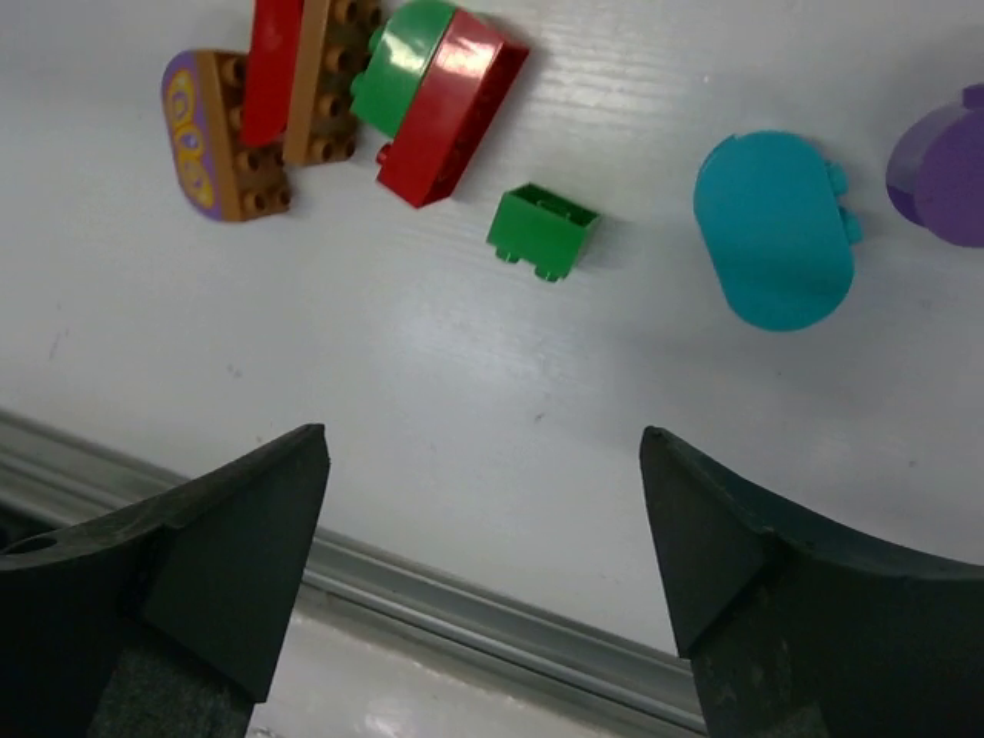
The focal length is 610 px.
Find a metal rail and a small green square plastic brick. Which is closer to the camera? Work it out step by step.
Metal rail: at (59, 480), depth ~ 40.4 cm
Small green square plastic brick: at (541, 229), depth ~ 20.6 cm
Depths: 20.6 < 40.4
Closer: small green square plastic brick
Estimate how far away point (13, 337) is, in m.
0.360
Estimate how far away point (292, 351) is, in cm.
29.7
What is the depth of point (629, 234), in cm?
22.8
